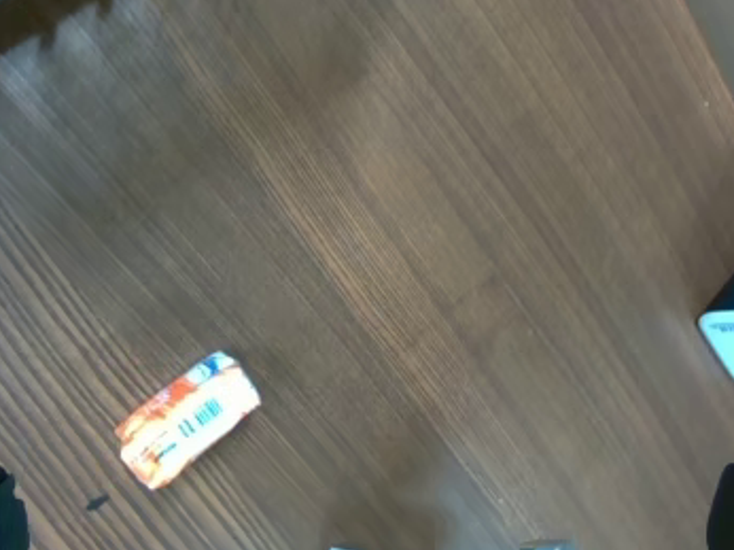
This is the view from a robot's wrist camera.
Input: Determine whether the small orange-and-white tissue packet is wider than 0.087 meters.
Options: Yes | No
Output: No
Input: What's the biggest dimension of the small orange-and-white tissue packet?
Options: 0.072 meters | 0.038 meters
Output: 0.072 meters
Input: Tell me the distance from the camera to the small orange-and-white tissue packet.
Options: 0.355 meters | 0.184 meters
Output: 0.355 meters
